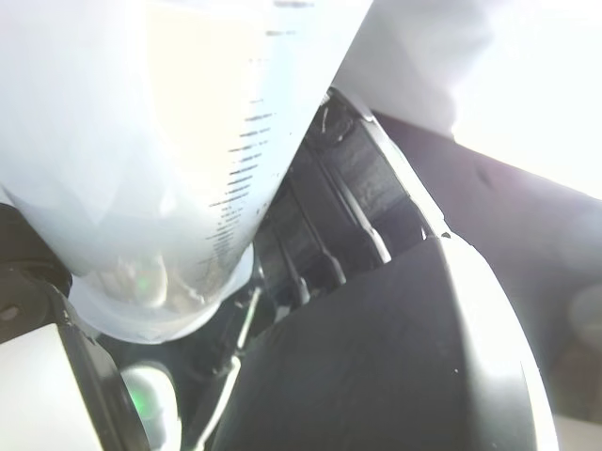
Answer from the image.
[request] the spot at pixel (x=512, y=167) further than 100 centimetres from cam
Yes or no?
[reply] no
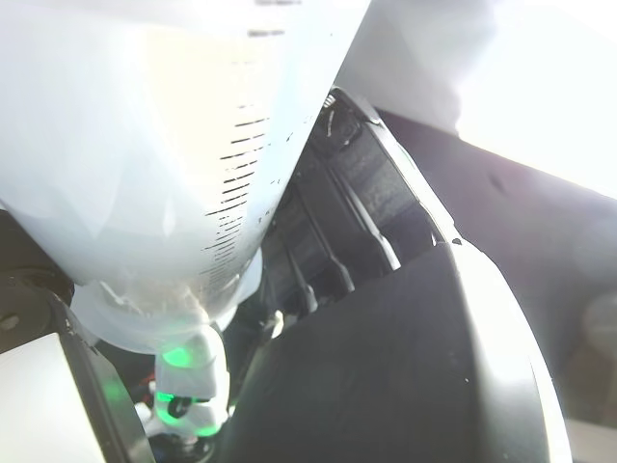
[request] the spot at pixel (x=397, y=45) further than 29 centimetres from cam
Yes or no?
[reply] yes
